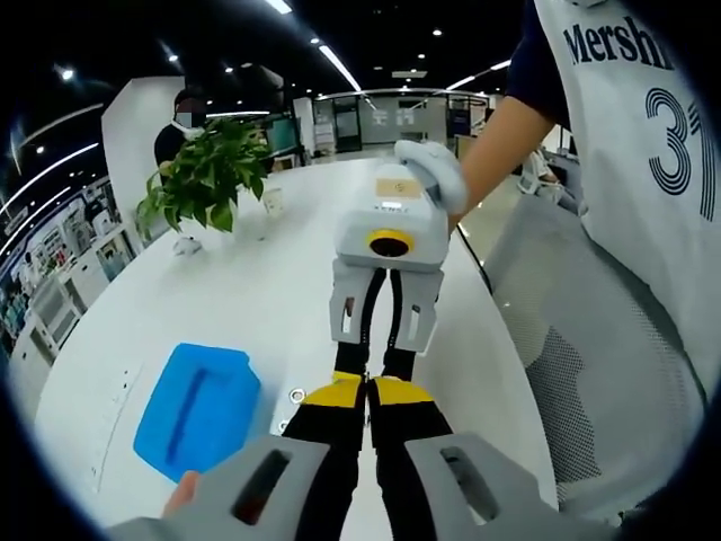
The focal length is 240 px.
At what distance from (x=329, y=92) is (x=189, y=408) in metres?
7.069

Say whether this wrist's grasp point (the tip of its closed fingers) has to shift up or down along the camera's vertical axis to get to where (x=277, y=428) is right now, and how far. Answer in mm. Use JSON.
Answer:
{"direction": "down", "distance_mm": 103}

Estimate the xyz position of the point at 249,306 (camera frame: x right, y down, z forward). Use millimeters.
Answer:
(-197, 54, 368)

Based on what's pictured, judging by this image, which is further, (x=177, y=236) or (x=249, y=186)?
(x=177, y=236)

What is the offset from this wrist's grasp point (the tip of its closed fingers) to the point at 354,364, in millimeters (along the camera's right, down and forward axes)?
(-12, 6, 45)

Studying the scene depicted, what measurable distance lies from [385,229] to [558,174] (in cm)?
443.6

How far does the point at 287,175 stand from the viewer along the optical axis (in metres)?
1.370

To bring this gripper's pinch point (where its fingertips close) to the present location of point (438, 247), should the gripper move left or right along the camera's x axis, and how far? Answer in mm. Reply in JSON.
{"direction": "right", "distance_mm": 40}

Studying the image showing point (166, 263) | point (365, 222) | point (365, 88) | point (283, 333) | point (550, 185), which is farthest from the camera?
point (365, 88)

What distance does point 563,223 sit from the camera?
0.241m

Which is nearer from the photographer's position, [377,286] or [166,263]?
[377,286]

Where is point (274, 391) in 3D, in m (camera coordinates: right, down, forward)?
(-0.106, 0.136, 0.238)

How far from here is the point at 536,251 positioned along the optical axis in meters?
0.283

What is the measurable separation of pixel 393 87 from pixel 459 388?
7.002 meters

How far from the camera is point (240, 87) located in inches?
130.03

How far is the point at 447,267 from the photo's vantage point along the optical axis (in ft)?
1.335

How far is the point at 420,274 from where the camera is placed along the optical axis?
173mm

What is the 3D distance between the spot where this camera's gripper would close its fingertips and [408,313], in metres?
0.065

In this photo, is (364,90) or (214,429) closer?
(214,429)

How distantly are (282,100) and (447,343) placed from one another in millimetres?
2175

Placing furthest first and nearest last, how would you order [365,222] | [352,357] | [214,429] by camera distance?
[214,429]
[352,357]
[365,222]

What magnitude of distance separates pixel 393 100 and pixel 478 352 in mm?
6847

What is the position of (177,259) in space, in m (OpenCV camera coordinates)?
(-0.573, -0.042, 0.560)

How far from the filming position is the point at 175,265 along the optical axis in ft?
1.744

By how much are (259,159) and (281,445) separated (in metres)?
0.595

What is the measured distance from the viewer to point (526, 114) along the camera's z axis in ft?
0.632

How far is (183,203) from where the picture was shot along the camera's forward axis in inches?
15.84
